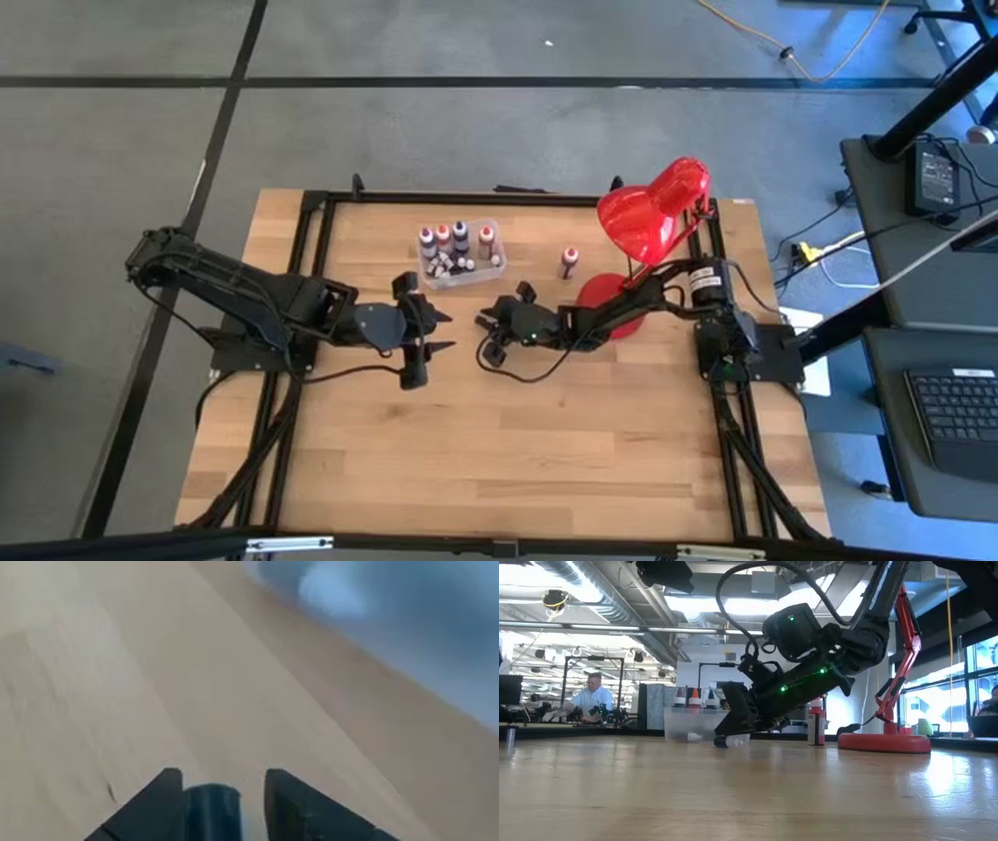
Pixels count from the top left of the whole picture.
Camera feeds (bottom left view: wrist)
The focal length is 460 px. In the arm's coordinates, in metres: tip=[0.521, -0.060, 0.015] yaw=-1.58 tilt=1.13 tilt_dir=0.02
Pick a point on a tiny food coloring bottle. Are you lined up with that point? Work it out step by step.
Tiny food coloring bottle: pixel (212, 836)
Where the gripper would land if lowered straight down: (229, 795)
Gap right in the picture ≈ -0.004 m
Gap up in the picture ≈ -0.014 m
Picture right, in the arm's axes = (cos(yaw), sin(yaw)) = (cos(-1.58), sin(-1.58)) = (-0.009, -1.000)
Picture up, in the arm's axes = (-sin(yaw), cos(yaw)) = (1.000, -0.009)
Move = gap right · picture right + gap up · picture up = -0.004 · (-0.009, -1.000) + (-0.014) · (1.000, -0.009) = (-0.014, 0.004) m
Goal = tip + move = (0.521, -0.060) + (-0.014, 0.004) = (0.507, -0.056) m
Distance to move = √((-0.014)² + 0.004²) = 0.015 m
Lined up (within 0.02 m)? 0.015 < 0.02, so yes
